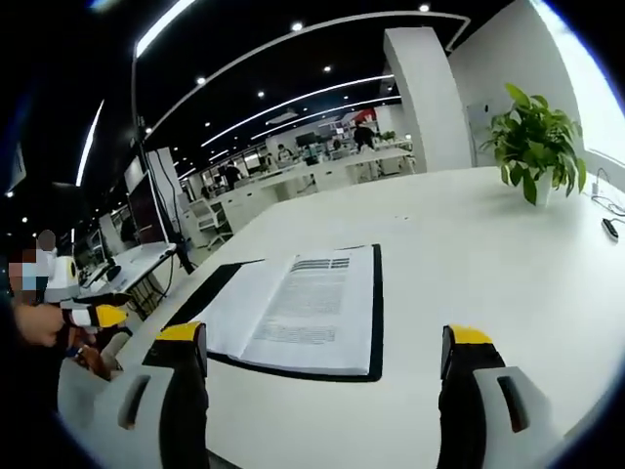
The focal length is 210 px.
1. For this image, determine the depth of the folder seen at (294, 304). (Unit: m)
0.341 m.
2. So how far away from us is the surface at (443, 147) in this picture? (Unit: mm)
2188 mm.
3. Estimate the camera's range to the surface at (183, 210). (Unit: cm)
306.1 cm.
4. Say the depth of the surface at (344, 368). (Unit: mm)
203 mm.
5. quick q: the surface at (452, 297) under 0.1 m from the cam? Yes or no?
No.
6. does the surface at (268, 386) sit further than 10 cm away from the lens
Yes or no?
Yes.
